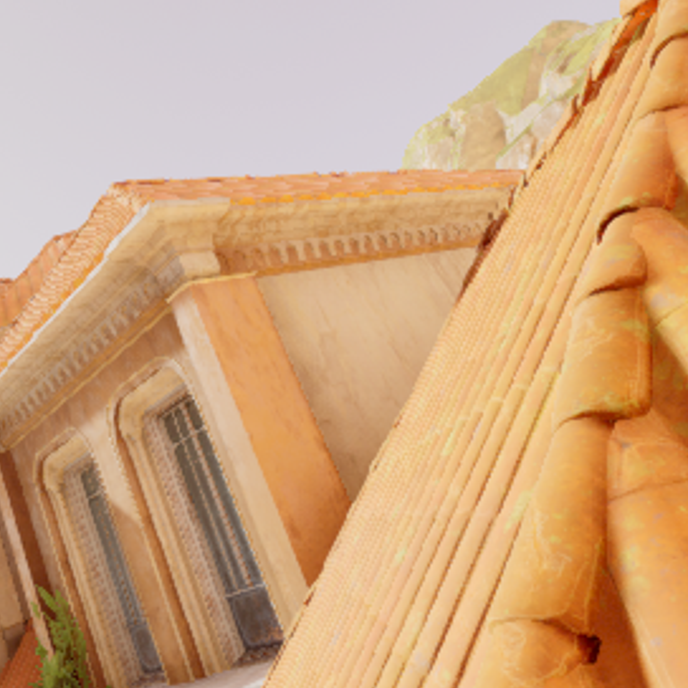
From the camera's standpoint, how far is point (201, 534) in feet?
28.4

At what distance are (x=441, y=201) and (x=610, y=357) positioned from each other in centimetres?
846

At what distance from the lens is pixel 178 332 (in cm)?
767

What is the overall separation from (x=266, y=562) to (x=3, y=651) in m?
7.01

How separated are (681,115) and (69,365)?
7.88 m

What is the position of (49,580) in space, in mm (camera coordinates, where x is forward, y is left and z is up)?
(10378, 3874, -3073)

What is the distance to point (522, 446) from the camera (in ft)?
6.71

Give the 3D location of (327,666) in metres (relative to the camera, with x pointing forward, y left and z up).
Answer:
(3.47, 0.10, -1.29)

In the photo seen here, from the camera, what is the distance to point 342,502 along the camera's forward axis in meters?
7.36

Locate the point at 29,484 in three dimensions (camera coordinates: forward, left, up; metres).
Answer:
(10.40, 4.20, -1.87)

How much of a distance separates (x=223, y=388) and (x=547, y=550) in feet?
19.2

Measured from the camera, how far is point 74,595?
1002cm

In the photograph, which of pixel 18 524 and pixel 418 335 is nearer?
pixel 418 335

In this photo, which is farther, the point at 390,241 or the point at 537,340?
the point at 390,241

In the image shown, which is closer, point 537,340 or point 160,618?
point 537,340

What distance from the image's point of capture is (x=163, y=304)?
7.63 m

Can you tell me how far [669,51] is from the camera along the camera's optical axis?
253 centimetres

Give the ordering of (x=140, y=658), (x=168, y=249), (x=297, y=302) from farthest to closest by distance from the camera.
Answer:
(x=140, y=658)
(x=297, y=302)
(x=168, y=249)

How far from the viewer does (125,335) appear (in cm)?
811

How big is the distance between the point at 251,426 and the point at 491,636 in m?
5.75

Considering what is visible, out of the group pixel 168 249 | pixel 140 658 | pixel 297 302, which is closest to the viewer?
pixel 168 249

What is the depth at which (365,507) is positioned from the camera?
5.65 meters

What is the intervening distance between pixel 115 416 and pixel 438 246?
4.40 metres
